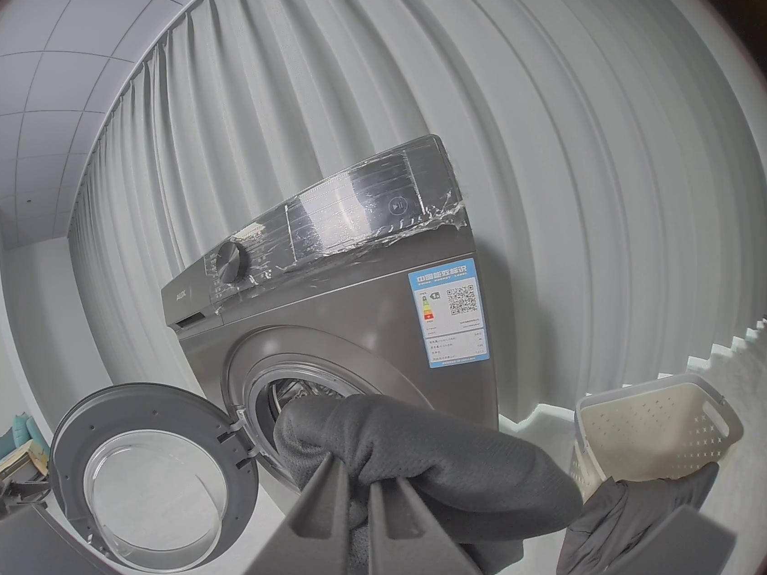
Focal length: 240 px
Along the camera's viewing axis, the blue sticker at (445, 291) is 22.9 cm out.
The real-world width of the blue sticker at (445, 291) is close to 6.7 cm.
